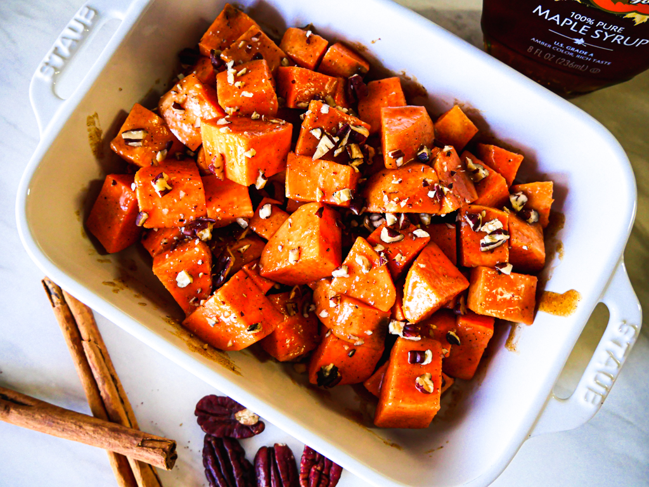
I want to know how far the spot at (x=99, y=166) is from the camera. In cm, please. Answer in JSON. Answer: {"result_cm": 27.3}
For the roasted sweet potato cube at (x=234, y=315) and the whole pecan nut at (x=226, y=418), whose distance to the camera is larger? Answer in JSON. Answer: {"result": "whole pecan nut"}
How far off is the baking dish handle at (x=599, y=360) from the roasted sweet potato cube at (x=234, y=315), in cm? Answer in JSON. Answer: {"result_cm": 14.8}
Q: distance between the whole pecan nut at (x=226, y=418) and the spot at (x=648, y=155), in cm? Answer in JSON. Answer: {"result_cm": 24.5}
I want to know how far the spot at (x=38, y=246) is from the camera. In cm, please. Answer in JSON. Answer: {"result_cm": 24.6}
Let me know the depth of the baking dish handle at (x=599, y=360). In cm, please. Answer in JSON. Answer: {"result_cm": 25.1}
